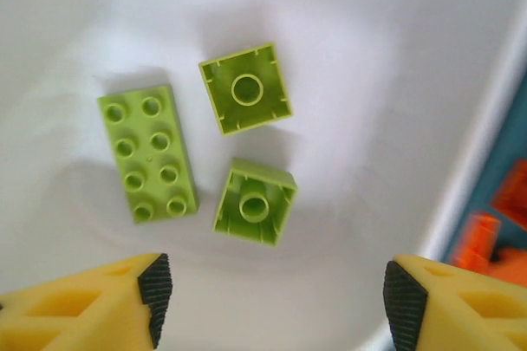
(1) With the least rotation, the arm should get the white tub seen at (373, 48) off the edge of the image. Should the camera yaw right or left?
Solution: Left
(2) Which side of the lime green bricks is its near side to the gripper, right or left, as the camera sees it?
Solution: Right
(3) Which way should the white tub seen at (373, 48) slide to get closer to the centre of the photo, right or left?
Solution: Left
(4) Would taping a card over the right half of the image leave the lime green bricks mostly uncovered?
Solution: Yes
